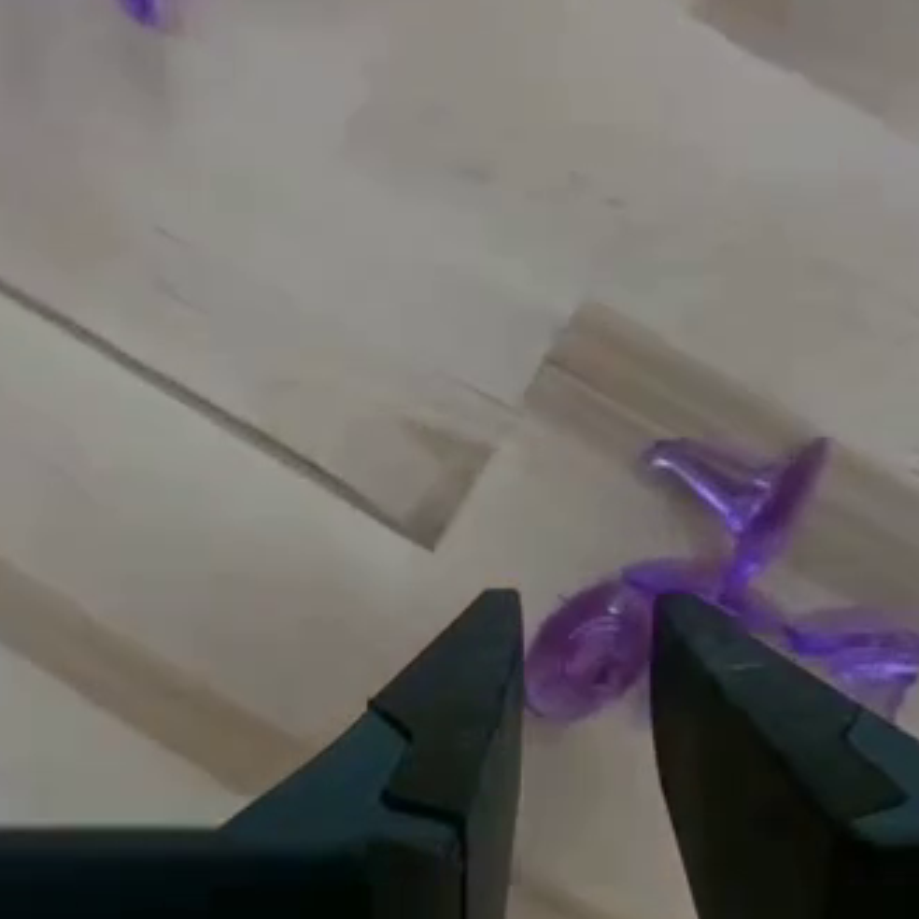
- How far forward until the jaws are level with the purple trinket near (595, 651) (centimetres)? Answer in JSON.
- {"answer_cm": 1.8}
